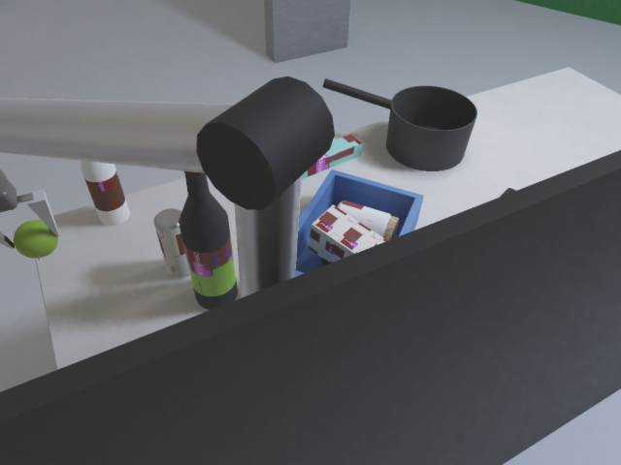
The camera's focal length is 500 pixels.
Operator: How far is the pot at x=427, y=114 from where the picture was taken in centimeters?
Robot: 128
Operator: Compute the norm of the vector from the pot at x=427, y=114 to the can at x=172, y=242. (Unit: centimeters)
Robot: 76
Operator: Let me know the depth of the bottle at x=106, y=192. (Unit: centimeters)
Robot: 96
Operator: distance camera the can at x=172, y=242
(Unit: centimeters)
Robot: 85
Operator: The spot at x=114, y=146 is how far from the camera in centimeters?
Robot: 42
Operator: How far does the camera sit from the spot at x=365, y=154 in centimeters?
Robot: 121
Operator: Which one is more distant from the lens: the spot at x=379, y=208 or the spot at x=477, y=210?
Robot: spot at x=379, y=208
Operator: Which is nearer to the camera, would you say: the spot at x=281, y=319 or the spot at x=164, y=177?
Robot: spot at x=281, y=319
